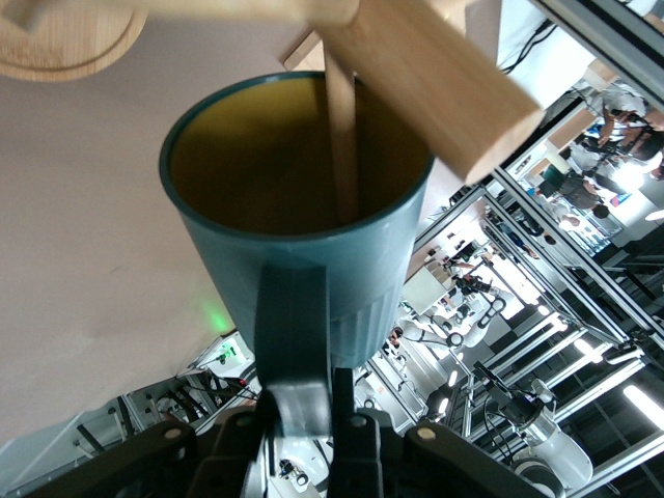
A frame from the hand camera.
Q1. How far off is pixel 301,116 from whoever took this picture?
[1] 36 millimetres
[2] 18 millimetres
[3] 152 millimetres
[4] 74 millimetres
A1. [3] 152 millimetres

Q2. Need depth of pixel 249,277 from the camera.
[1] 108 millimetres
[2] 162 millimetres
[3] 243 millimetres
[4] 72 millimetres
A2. [1] 108 millimetres

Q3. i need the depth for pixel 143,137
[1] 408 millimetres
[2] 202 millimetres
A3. [1] 408 millimetres

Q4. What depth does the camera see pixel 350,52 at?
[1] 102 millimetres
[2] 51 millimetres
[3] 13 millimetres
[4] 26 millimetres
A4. [1] 102 millimetres

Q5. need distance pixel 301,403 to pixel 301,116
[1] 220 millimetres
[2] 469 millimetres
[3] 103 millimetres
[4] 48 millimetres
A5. [3] 103 millimetres

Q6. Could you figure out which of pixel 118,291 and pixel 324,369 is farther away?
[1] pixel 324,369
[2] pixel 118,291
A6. [2] pixel 118,291

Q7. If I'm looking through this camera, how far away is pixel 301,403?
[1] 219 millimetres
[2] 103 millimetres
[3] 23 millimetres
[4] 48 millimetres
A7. [2] 103 millimetres

